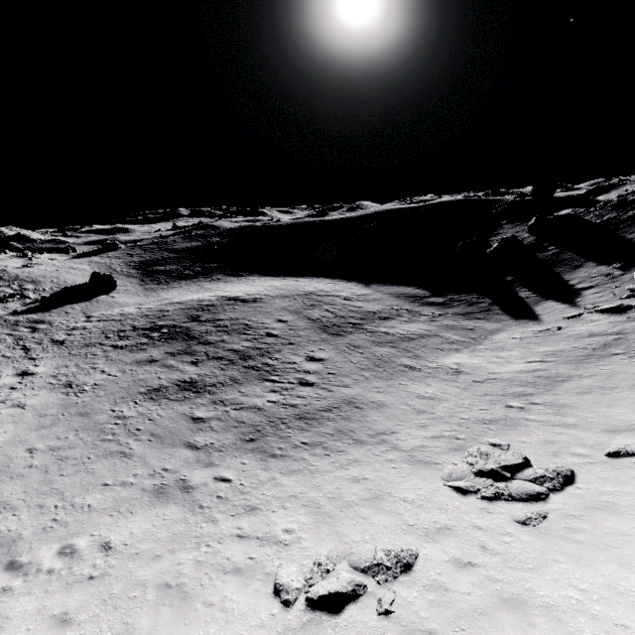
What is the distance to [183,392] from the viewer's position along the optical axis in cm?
1867

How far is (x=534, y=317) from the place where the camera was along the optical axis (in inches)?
960

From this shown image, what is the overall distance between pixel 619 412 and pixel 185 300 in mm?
37959

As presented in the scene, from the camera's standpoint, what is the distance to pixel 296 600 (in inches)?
279

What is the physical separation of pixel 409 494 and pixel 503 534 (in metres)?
2.68

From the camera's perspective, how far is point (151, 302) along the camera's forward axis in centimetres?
3888

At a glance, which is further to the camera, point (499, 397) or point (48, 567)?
point (499, 397)

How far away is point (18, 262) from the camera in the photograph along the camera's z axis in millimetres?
46406

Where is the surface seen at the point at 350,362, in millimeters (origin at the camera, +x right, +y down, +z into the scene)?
(2210, 3001, 21109)

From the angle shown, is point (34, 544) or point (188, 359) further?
point (188, 359)

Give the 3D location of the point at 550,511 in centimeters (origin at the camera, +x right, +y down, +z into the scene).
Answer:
(628, 524, 857)

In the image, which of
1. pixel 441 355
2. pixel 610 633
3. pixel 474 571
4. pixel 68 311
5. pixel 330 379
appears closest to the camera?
pixel 610 633

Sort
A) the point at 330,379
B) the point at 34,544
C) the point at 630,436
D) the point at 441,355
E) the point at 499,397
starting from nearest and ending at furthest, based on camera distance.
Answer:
the point at 34,544
the point at 630,436
the point at 499,397
the point at 330,379
the point at 441,355

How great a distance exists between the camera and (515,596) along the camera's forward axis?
6.42 metres

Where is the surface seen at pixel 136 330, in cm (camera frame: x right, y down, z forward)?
(-1620, 120, 2841)

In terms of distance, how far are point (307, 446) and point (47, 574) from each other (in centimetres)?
859

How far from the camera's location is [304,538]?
350 inches

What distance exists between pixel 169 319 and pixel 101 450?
18.2 meters

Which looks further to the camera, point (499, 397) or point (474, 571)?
point (499, 397)

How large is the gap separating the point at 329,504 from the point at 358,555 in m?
2.18

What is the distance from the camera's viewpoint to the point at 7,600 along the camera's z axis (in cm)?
777

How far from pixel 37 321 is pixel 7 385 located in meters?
15.5

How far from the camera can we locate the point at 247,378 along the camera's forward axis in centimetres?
1983
